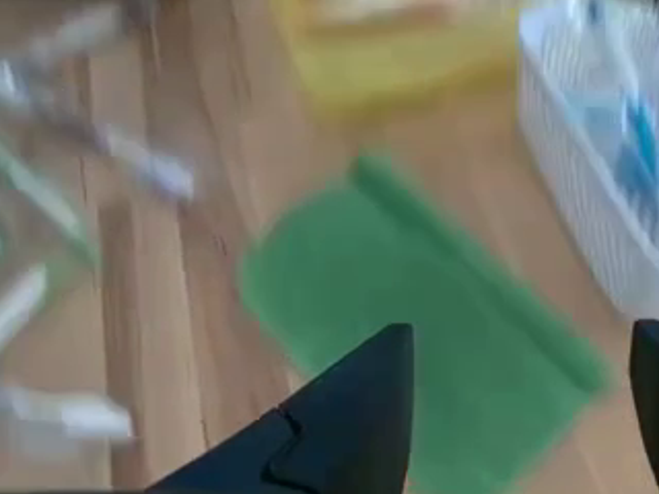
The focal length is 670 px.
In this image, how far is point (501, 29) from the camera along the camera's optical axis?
0.416 m

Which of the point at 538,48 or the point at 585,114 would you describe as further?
the point at 585,114

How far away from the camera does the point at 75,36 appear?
493mm

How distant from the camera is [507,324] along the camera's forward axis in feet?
1.123

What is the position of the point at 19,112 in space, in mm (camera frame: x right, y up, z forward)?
(-191, 86, 468)

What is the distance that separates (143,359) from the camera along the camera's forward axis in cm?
37.3

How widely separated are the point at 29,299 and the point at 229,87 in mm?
176

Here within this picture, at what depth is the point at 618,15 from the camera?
1.201 ft

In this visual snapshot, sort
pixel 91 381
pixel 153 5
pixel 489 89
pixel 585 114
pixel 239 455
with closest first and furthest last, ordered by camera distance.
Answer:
pixel 239 455
pixel 91 381
pixel 585 114
pixel 489 89
pixel 153 5

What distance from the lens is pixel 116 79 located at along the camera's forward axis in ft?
1.561

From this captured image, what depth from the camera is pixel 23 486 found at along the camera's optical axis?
34.7 cm

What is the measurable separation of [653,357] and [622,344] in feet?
0.926

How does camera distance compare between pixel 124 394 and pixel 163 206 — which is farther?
pixel 163 206

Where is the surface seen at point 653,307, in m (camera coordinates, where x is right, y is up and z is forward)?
(0.158, -0.030, 0.304)

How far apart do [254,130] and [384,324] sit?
16.2 centimetres

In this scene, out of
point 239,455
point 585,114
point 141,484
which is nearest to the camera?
point 239,455

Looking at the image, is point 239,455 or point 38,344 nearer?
point 239,455

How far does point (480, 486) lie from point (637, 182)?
20.2cm

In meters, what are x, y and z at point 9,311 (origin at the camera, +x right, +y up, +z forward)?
(-0.163, -0.034, 0.392)

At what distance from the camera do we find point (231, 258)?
0.397 metres

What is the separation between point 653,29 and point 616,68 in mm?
73

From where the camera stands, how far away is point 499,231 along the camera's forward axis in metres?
0.387

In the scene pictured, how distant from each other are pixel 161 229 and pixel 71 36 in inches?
6.85
